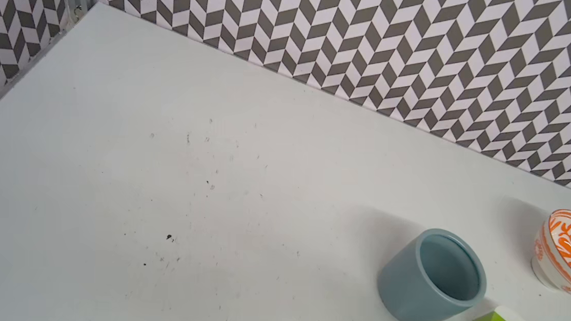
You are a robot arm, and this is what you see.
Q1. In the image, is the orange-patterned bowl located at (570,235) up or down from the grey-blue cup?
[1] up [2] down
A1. [1]

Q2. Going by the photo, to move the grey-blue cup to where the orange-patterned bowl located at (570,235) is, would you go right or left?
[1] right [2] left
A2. [1]

